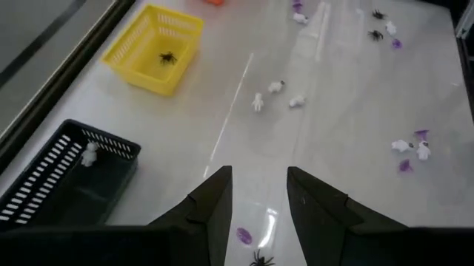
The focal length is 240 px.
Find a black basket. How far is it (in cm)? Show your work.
Pixel: (63, 193)
Opposite edges: (34, 158), (106, 217)
Apparent size = √((106 - 34)² + (217 - 158)²) = 93 px
Real size ≈ 11.4 cm
Distance = focal length × real size / apparent size = 240 × 11.4 / 93 = 29.4 cm
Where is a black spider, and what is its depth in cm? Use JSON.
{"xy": [378, 36], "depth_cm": 53.0}
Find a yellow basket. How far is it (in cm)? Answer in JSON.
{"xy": [164, 32], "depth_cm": 46.0}
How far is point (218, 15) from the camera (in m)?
0.514
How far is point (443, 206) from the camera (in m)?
0.370
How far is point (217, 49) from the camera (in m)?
0.470
